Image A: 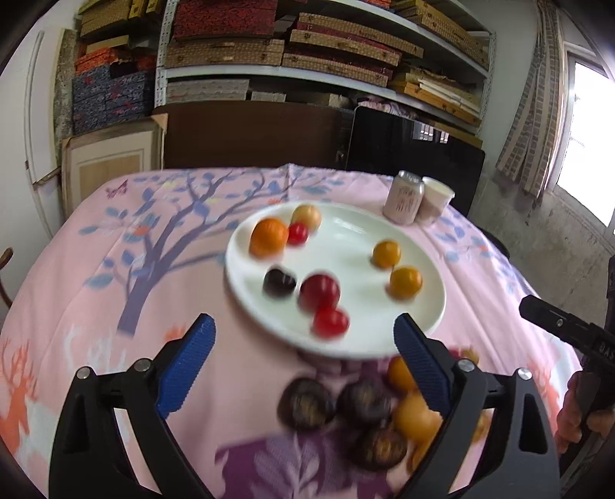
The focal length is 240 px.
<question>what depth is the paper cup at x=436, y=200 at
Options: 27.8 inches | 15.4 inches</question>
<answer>15.4 inches</answer>
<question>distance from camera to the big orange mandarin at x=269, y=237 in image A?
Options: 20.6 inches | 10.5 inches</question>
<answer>10.5 inches</answer>
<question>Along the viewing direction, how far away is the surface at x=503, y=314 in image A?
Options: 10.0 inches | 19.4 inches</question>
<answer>10.0 inches</answer>
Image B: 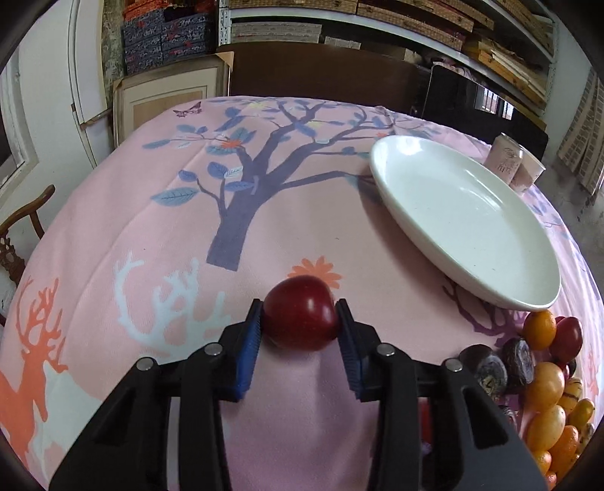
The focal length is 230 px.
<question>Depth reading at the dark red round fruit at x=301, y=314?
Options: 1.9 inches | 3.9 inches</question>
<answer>3.9 inches</answer>
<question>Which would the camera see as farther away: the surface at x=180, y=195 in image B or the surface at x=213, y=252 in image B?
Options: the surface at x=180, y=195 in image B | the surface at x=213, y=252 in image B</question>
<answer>the surface at x=180, y=195 in image B</answer>
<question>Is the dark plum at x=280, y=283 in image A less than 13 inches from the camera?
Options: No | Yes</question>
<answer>Yes</answer>
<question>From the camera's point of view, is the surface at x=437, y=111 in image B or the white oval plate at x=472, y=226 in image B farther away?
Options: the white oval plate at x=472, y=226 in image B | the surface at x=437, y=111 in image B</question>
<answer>the surface at x=437, y=111 in image B</answer>
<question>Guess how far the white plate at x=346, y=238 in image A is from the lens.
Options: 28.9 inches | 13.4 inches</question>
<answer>13.4 inches</answer>
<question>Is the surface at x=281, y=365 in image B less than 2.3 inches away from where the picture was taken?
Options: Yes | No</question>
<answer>No</answer>
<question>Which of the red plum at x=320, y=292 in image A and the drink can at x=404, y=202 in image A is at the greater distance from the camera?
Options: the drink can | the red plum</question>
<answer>the drink can</answer>
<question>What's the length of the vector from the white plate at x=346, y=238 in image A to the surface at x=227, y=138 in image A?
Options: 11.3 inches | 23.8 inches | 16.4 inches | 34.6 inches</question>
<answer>34.6 inches</answer>
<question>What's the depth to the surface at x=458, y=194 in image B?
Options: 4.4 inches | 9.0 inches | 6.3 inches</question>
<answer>9.0 inches</answer>
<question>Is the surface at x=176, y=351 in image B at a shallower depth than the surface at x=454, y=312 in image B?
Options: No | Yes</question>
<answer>Yes</answer>
